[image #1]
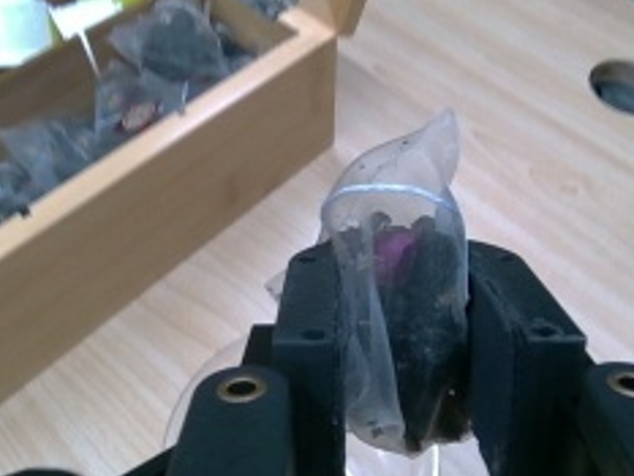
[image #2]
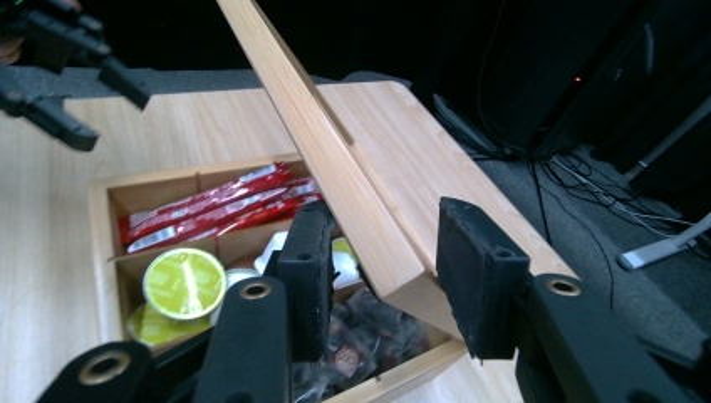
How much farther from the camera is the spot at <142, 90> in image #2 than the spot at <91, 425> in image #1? 1.7 inches
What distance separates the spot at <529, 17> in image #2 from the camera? About 54.7 inches
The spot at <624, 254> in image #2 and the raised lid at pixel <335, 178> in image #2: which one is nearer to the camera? The raised lid at pixel <335, 178> in image #2
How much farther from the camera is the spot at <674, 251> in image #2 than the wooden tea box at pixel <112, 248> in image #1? 51.8 inches
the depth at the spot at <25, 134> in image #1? About 9.7 inches
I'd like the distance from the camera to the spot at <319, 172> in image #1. About 12.5 inches
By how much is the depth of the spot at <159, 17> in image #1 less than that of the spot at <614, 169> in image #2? 66.2 inches
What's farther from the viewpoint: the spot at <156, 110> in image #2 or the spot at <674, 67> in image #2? The spot at <674, 67> in image #2
